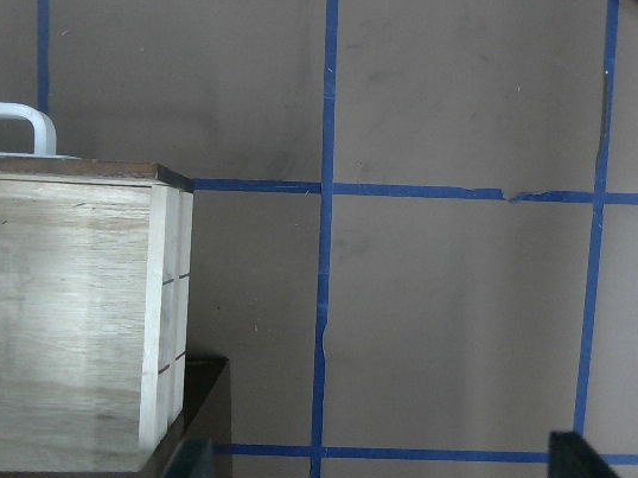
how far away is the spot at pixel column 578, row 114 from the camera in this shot Depth: 471 millimeters.
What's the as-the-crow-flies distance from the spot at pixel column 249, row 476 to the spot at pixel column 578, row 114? My estimate is 436 millimeters.
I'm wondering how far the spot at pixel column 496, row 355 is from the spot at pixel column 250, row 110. I'd say 307 millimeters.
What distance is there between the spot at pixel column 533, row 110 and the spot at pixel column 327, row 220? About 201 millimeters.
